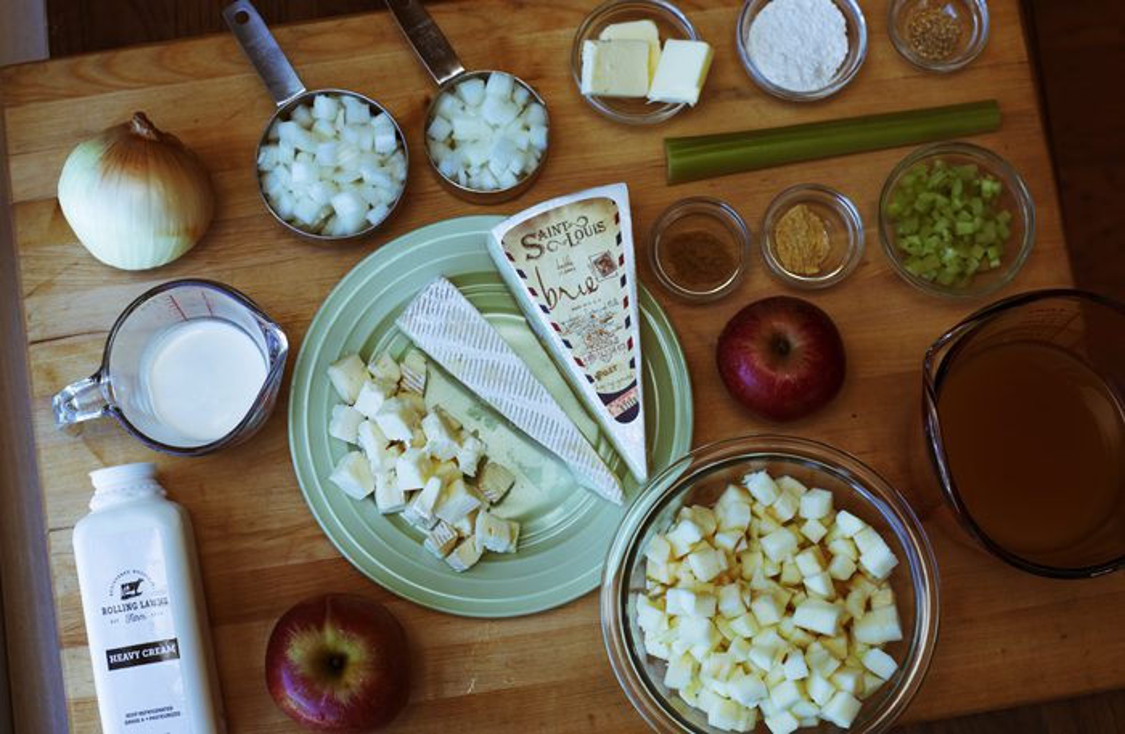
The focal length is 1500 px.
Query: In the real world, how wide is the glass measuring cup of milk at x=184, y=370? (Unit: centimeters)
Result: 11 cm
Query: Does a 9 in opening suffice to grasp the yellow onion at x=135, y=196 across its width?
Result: Yes
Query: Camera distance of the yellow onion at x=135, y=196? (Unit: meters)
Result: 0.90 m
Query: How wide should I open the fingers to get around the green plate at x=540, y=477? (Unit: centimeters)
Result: 25 cm
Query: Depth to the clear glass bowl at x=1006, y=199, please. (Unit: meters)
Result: 0.96 m
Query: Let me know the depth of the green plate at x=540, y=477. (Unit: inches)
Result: 37 in
